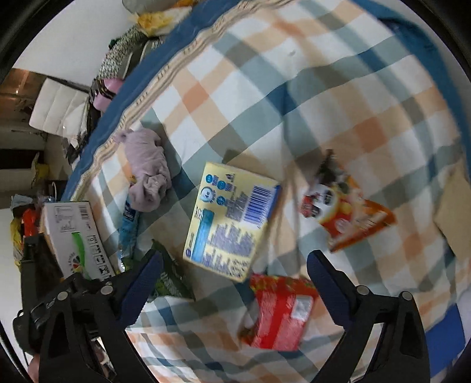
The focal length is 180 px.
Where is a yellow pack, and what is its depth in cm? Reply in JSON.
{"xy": [230, 218], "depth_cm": 16.2}
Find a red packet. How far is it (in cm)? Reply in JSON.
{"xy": [280, 312], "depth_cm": 16.2}
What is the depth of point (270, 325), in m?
0.162
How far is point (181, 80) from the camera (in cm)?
17.9
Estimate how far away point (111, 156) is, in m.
0.238
